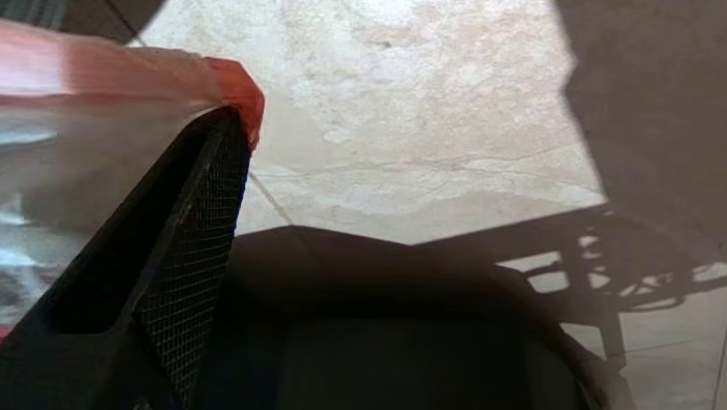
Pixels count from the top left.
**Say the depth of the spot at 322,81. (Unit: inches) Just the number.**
13.5

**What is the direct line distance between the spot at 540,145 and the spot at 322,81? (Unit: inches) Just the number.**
5.3

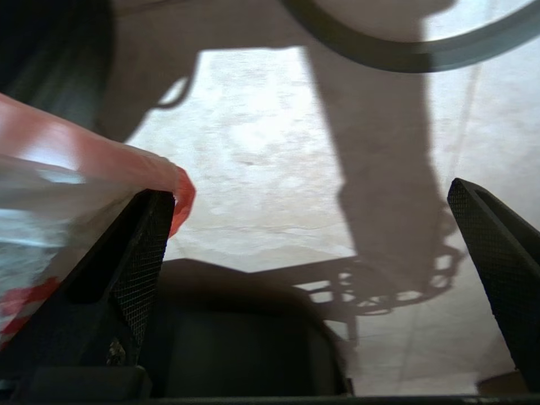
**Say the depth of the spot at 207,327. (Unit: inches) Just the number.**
16.9

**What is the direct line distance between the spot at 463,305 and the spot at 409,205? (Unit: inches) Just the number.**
11.3

